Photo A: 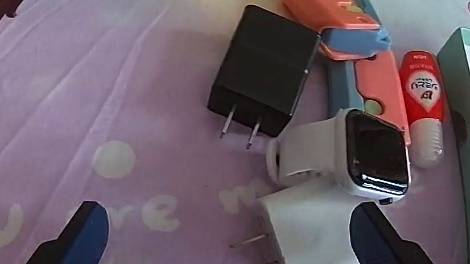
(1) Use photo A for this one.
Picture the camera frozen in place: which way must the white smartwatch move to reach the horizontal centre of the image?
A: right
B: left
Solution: B: left
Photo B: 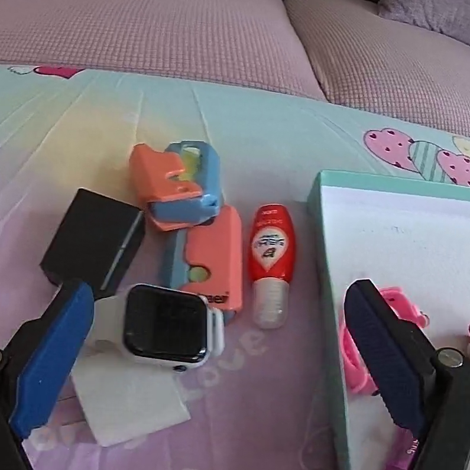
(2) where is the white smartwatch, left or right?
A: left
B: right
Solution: A: left
